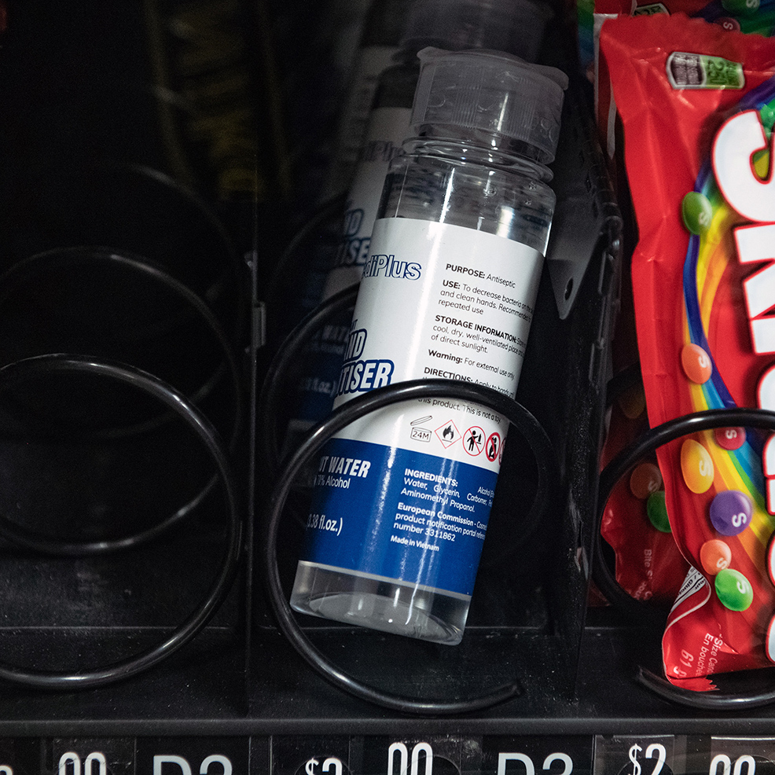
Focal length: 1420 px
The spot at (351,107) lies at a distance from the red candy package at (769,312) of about 13.3 centimetres.
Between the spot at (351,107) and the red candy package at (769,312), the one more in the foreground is the red candy package at (769,312).
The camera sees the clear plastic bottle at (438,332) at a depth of 31.2 centimetres.
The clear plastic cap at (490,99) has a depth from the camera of 32.8 centimetres.
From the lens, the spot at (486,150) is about 33.4 centimetres away.
